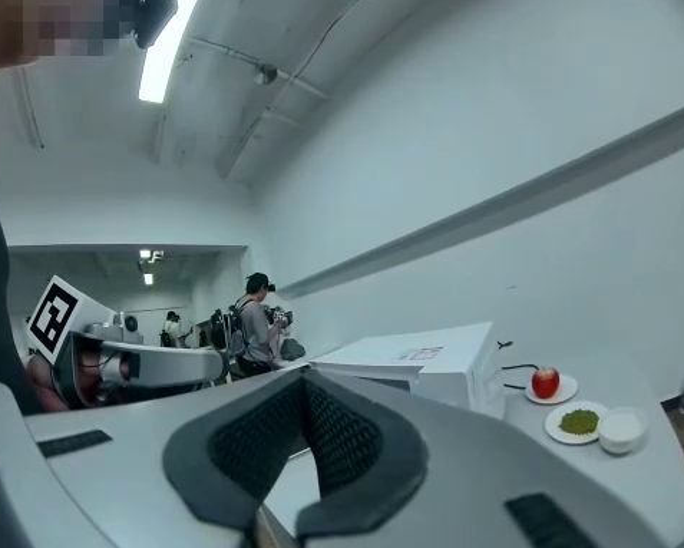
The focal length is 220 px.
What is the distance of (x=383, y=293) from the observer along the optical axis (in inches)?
69.07

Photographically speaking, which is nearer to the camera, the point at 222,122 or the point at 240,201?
the point at 222,122

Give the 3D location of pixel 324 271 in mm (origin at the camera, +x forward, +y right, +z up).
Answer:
(2020, -159, 20)

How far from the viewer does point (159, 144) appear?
166.8 cm

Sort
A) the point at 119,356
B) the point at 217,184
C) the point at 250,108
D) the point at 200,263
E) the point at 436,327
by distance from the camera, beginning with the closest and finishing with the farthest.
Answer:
the point at 119,356, the point at 436,327, the point at 250,108, the point at 217,184, the point at 200,263

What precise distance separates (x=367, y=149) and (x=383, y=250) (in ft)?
2.627

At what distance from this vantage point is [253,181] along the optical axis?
2.739 metres

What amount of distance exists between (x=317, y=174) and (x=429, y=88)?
117.9 cm

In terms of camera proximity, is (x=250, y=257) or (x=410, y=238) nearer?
(x=410, y=238)

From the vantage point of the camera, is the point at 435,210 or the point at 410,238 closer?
the point at 435,210

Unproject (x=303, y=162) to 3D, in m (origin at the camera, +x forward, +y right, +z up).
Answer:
(2.062, -0.376, 1.150)

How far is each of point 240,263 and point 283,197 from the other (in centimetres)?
132.0

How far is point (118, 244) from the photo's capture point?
1.481 m

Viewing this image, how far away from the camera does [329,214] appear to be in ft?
6.209

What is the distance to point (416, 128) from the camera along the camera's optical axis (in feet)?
4.272

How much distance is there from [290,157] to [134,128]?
1.856m

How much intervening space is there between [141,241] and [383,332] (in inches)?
99.36

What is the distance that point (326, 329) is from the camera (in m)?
2.206

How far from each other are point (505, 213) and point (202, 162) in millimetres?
3243

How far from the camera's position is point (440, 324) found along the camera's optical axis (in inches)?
57.55

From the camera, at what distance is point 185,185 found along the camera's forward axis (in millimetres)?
2118

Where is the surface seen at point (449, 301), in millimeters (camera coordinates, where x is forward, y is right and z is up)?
(1415, 725, -187)

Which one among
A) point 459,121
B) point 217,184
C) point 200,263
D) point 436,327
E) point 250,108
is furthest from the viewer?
point 200,263
